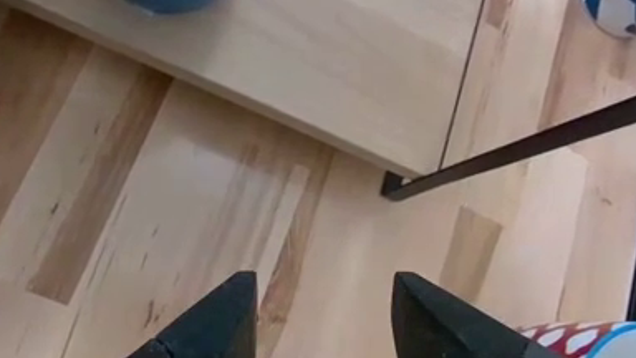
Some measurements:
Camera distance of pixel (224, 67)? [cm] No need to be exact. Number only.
25
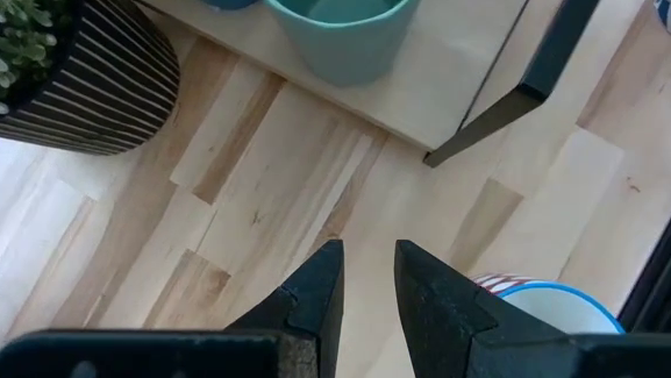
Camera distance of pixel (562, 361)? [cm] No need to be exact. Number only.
4
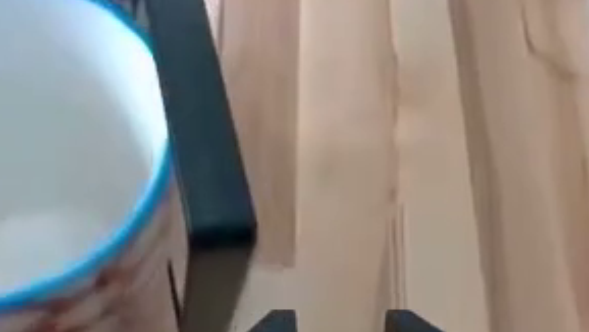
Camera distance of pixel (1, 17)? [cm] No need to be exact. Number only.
16
